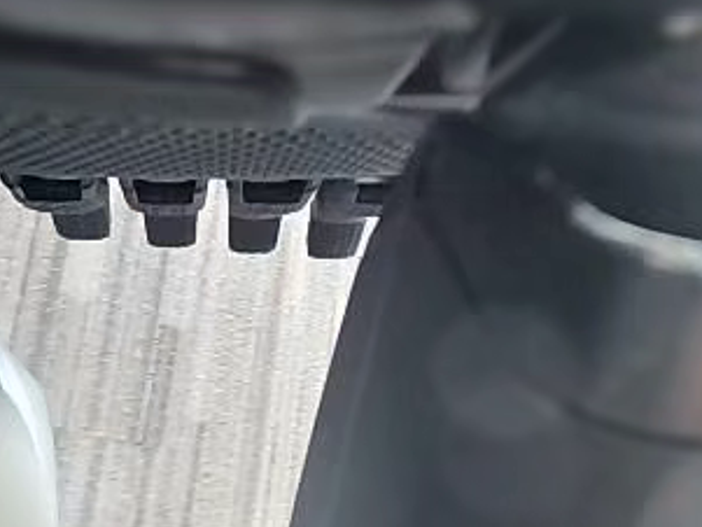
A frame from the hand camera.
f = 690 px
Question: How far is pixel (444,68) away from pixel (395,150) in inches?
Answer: 0.5

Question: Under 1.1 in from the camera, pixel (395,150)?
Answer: no

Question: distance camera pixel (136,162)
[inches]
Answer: 3.2

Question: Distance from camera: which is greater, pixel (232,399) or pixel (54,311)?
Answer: pixel (232,399)

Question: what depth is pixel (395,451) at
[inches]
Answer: 2.5

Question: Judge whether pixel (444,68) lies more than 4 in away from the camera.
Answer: no

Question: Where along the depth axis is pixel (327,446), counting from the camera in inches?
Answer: 2.9

